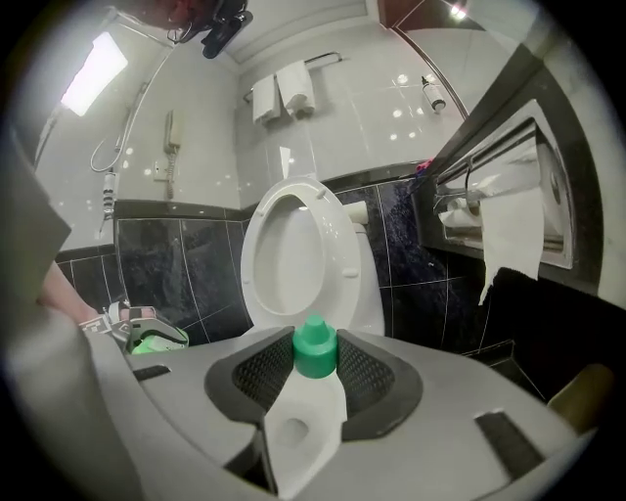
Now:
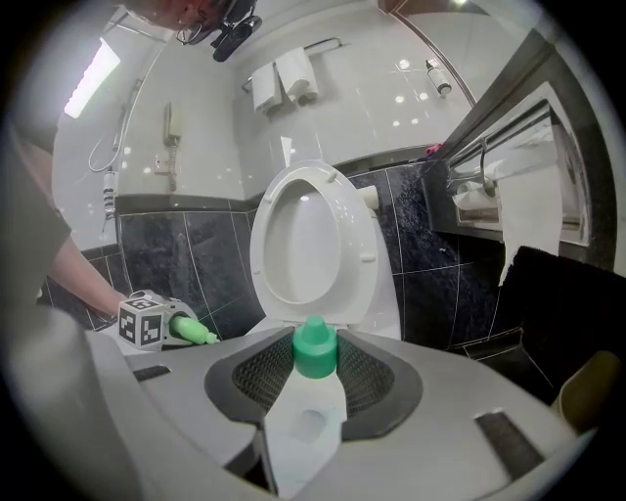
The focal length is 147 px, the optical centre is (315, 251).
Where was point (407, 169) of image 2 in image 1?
[398, 185]
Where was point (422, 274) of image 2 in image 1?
[410, 288]
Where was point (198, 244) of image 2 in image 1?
[192, 249]
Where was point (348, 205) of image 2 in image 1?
[334, 222]
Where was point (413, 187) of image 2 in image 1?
[403, 202]
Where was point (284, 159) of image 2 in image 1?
[281, 169]
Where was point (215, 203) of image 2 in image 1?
[211, 211]
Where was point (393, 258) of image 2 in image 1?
[381, 272]
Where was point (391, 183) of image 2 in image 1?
[382, 198]
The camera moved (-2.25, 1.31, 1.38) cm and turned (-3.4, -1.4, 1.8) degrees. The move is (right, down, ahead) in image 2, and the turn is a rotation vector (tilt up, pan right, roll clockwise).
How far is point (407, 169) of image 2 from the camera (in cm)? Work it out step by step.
In image 1: (398, 185)
Lens distortion: too large to triangulate
Depth by eye ≈ 44.5 cm
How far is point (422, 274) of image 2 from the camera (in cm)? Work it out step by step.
In image 1: (410, 288)
Lens distortion: too large to triangulate
Depth by eye ≈ 48.9 cm
